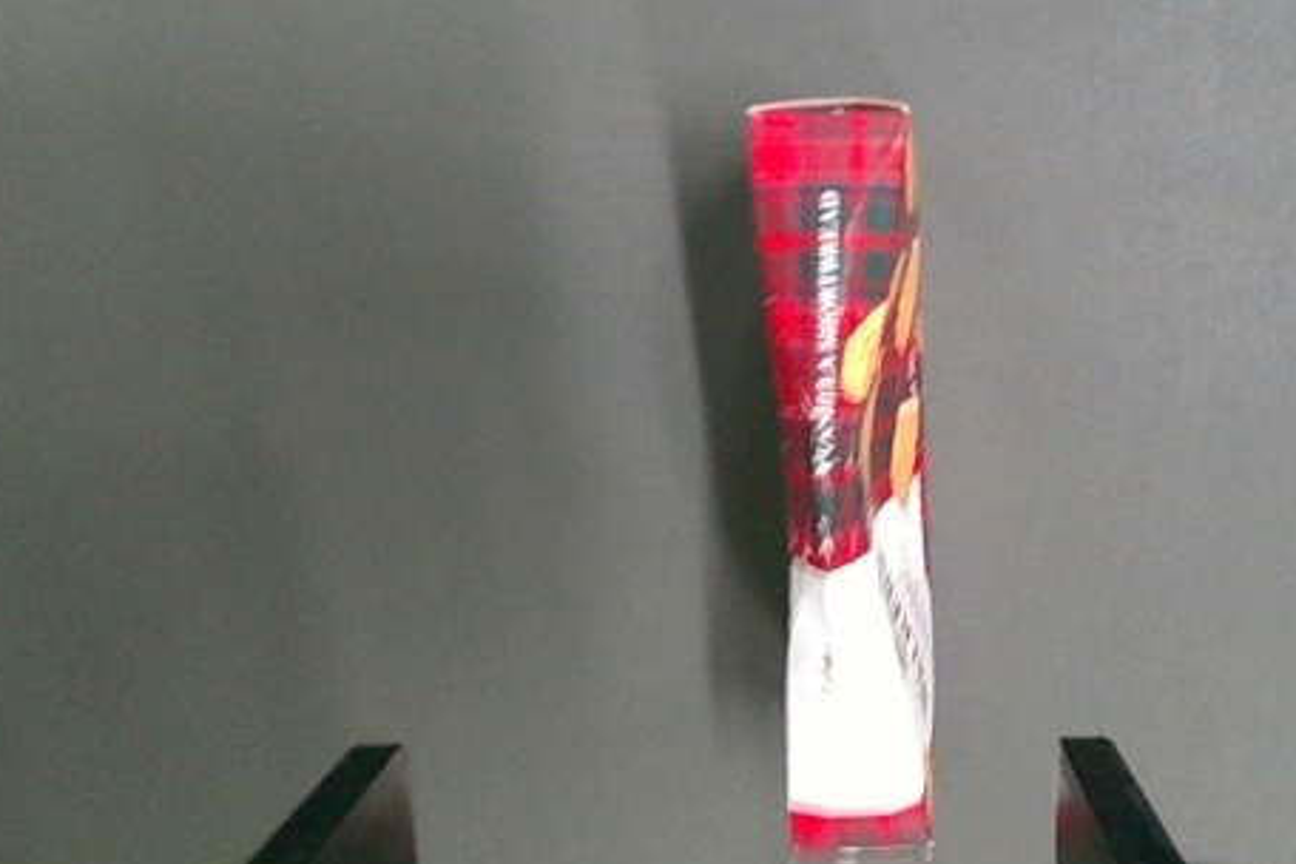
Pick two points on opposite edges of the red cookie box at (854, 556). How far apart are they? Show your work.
Physical span ≈ 20.6 cm
Endpoints: (828, 102), (872, 851)
Span in pixels = sqrt((872 - 828)^2 + (851 - 102)^2) = 750 px
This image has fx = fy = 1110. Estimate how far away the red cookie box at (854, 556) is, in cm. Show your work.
Distance from the camera = focal length * physical span / span in pixels = 1110 * 20.6 / 750 = 30.5 cm
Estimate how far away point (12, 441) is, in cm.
42.0
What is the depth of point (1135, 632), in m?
0.402
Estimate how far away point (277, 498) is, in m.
0.416
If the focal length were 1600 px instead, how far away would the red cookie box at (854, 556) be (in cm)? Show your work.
Distance from the camera = focal length * physical span / span in pixels = 1600 * 20.6 / 750 = 43.9 cm
